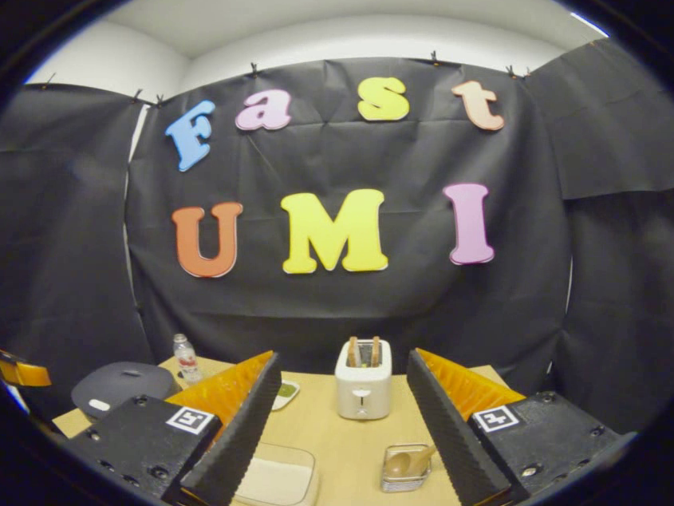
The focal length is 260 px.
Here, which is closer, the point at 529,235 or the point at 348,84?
the point at 529,235

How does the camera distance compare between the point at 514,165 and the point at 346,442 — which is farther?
the point at 514,165

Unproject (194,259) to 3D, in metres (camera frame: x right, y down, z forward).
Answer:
(-0.564, 0.029, 0.901)

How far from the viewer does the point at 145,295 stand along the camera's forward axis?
0.910 m

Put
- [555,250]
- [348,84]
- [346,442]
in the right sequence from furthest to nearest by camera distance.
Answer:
[348,84] > [555,250] > [346,442]

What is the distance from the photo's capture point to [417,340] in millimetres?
839

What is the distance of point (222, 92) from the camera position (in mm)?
892

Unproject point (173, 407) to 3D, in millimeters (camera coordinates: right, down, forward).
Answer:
(-62, 66, 65)

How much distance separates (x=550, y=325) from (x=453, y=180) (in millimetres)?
794

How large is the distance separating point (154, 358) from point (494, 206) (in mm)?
1662

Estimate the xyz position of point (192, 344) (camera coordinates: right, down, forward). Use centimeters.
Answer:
(-62.0, 44.1, 90.6)

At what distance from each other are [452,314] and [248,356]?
2.594ft

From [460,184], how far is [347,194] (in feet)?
1.374

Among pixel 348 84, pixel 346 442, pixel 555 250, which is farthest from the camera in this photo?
pixel 348 84

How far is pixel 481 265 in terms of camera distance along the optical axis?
810 mm

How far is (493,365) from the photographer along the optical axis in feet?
2.603

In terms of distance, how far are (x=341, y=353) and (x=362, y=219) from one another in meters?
0.514

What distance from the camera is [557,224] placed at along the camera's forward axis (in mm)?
730

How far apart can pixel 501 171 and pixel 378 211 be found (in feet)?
1.691

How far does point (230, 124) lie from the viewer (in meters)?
0.903

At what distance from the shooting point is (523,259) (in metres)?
0.776

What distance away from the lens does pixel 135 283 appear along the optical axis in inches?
34.92

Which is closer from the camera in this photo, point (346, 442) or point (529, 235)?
point (346, 442)
